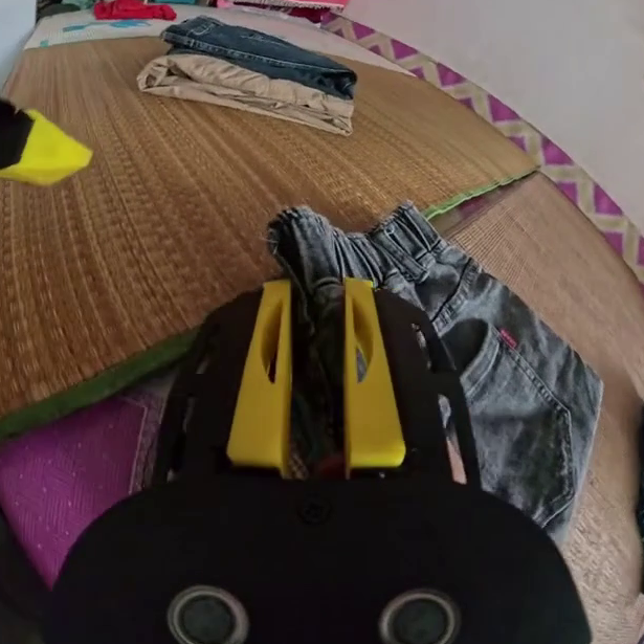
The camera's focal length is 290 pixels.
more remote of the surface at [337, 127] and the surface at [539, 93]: the surface at [539, 93]
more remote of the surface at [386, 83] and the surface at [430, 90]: the surface at [430, 90]
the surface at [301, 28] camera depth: 1.6 m
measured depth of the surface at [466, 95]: 1.7 m
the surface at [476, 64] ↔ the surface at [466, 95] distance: 0.3 m
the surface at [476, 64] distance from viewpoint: 1.5 m
